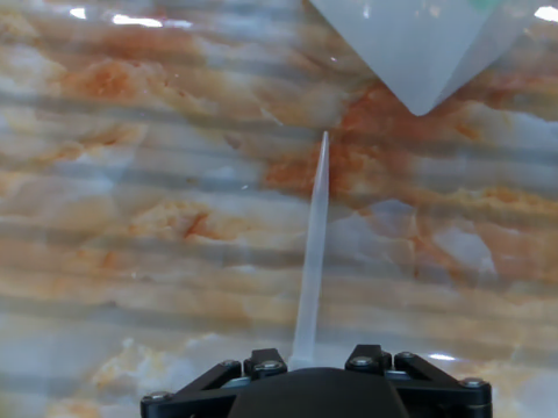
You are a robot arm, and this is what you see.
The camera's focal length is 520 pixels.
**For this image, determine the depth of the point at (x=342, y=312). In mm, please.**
~294 mm

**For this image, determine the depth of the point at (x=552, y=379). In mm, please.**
~282 mm

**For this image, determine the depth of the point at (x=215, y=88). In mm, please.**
~333 mm

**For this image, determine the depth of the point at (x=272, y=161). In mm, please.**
~319 mm

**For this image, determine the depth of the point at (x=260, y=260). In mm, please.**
~304 mm

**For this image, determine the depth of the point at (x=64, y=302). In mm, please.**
~300 mm

